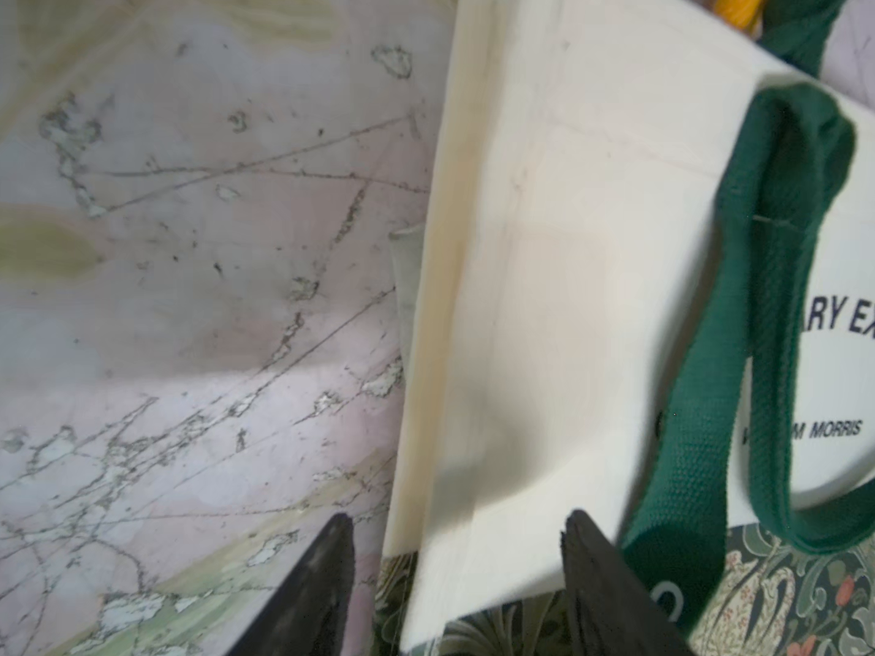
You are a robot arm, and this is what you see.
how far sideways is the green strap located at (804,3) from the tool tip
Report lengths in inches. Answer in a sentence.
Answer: Lining my fingers up with the green strap located at (804,3) takes a sideways move of 3.3 inches right.
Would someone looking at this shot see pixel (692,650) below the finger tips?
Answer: Yes.
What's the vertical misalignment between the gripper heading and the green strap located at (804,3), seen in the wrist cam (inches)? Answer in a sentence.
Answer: Aligning the fingers with the green strap located at (804,3), as seen in the wrist camera, takes a vertical move of 4.1 inches up.
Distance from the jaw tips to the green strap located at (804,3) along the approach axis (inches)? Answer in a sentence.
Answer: The along-axis distance from the fingertips to the green strap located at (804,3) works out to 2.3 inches.
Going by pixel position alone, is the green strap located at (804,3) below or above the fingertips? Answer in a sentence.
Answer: The green strap located at (804,3) appears above the fingertips in the photo.
